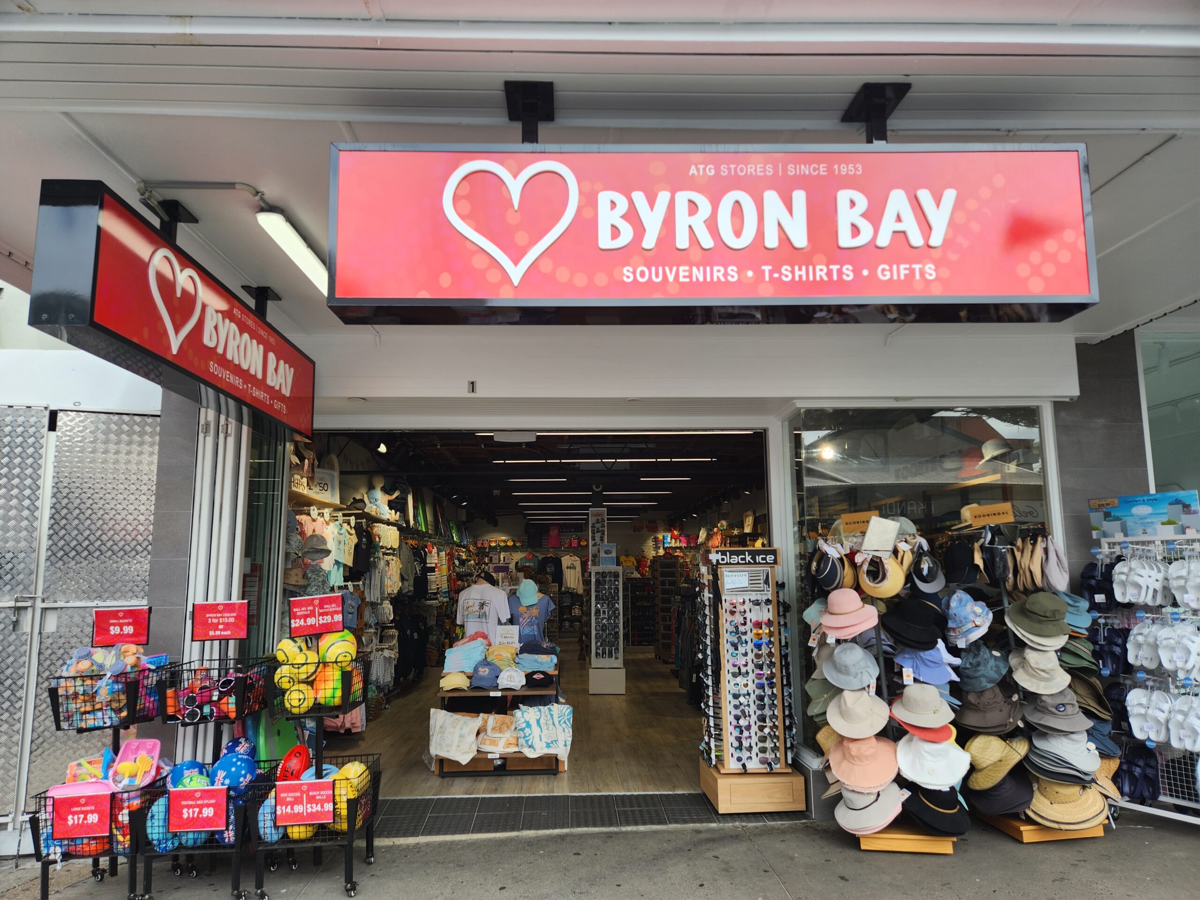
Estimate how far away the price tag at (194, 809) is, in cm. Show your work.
Opposite edges: (168, 809), (226, 809)
Actual size ≈ 30.2 cm
Size in the image = 226 - 168 = 58 px
Focal length ≈ 800 px
Depth = focal length · actual size / size in the image = 800 · 30.2 / 58 = 416.6 cm
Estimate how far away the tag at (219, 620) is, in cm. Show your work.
Opposite edges: (192, 620), (247, 620)
Actual size ≈ 31.5 cm
Size in the image = 247 - 192 = 55 px
Depth = focal length · actual size / size in the image = 800 · 31.5 / 55 = 458.2 cm
